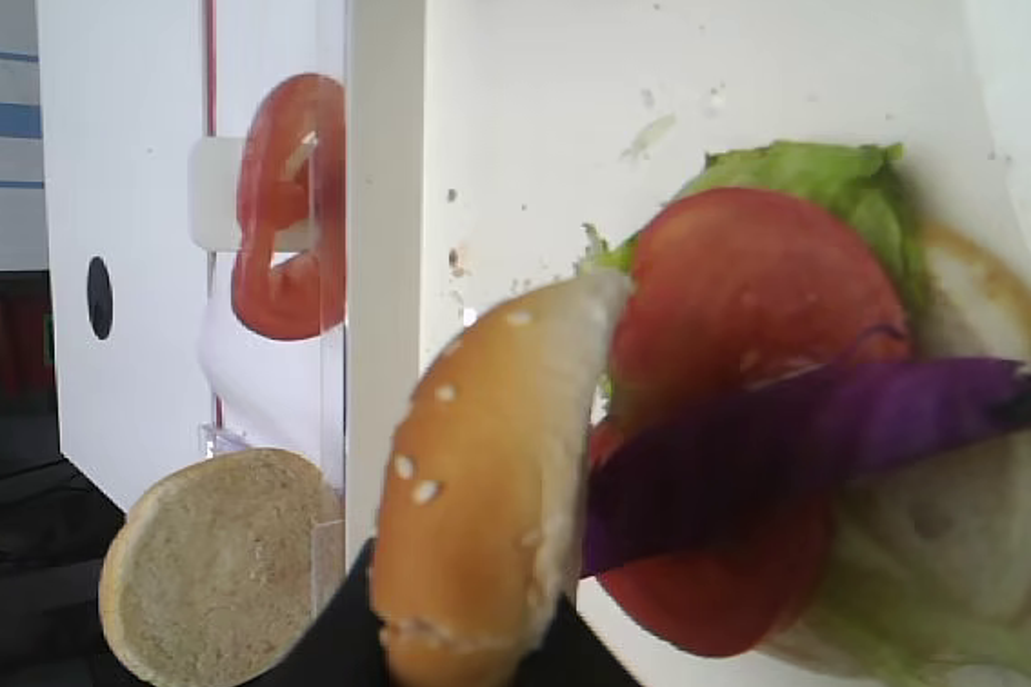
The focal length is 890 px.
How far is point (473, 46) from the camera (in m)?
0.266
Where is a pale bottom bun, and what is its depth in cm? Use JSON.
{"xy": [204, 593], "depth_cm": 31.6}
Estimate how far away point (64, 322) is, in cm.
69.0
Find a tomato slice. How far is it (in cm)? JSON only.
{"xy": [290, 300], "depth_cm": 31.4}
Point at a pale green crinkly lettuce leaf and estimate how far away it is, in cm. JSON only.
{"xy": [855, 182], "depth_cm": 15.8}
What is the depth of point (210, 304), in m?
0.434
